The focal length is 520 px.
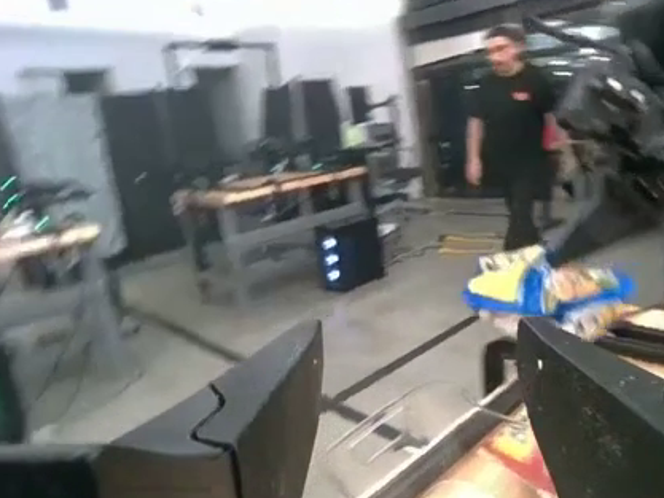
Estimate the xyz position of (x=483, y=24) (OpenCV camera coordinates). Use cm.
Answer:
(148.0, -219.4, 490.9)

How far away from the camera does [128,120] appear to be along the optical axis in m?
4.538

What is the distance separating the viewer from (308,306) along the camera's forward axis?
3.668 meters

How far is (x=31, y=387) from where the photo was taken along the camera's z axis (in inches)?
118.45

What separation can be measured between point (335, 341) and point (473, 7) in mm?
3684

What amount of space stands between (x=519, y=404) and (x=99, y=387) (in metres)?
2.802

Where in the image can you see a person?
(513, 120)

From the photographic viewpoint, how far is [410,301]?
3.449m

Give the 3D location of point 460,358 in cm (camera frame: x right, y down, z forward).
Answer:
(65.7, 55.8, 256.7)

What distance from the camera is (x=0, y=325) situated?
261.7 cm

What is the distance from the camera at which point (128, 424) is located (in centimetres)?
249.2

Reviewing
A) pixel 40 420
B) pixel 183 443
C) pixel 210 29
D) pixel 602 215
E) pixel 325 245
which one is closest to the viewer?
pixel 183 443

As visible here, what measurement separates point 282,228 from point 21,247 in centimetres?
165.2

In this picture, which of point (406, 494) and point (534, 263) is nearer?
point (534, 263)

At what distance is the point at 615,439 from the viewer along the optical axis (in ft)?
0.221

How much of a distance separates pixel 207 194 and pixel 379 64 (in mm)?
2746

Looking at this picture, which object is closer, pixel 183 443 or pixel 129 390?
pixel 183 443

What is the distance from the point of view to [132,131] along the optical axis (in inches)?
179.41
